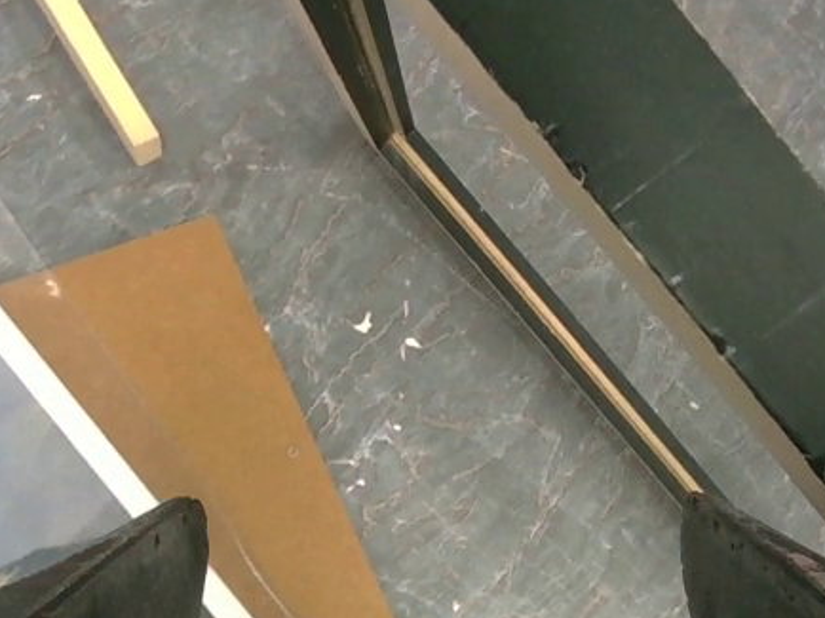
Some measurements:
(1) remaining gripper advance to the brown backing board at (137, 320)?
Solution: around 18.2 cm
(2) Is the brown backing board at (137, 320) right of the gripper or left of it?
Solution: left
